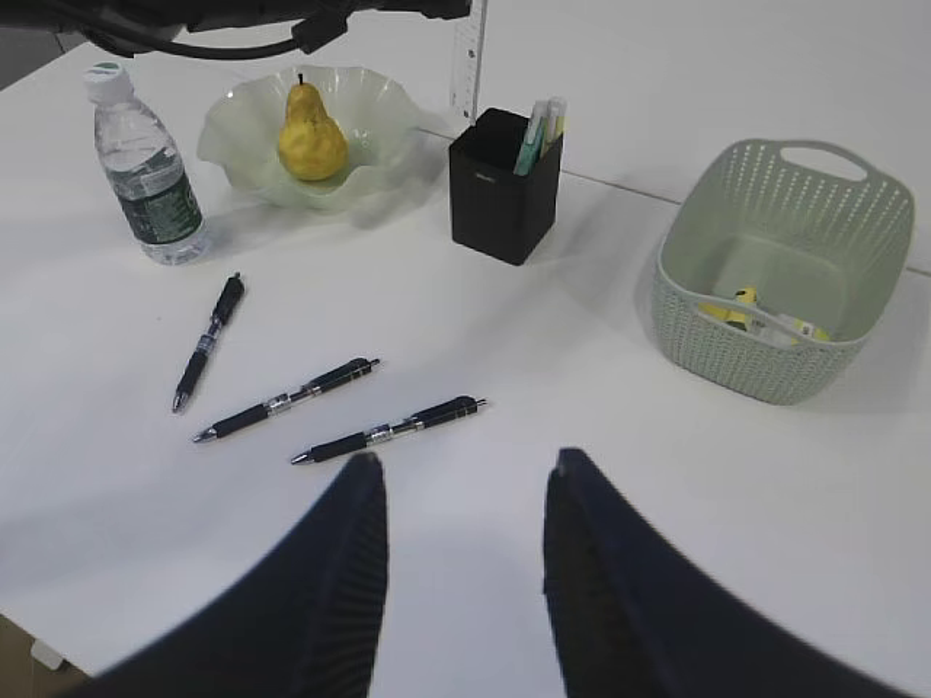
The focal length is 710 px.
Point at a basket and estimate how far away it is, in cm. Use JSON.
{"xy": [816, 239], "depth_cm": 62.7}
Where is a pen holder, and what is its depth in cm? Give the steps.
Position in the image: (502, 210)
Edge pixels: (494, 257), (510, 112)
Size in pixels = √((510 − 494)² + (257 − 112)²) = 146 px
Real size ≈ 12.6 cm
Depth = focal length × real size / size in pixels = 710 × 12.6 / 146 = 61.3 cm
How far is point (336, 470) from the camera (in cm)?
50.8
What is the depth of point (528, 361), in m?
0.571
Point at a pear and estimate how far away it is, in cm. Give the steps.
Position in the image: (312, 144)
Edge pixels: (278, 146), (329, 117)
Size in pixels = √((329 − 278)² + (146 − 117)²) = 59 px
Real size ≈ 5.7 cm
Depth = focal length × real size / size in pixels = 710 × 5.7 / 59 = 68.6 cm
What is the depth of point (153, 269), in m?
0.651
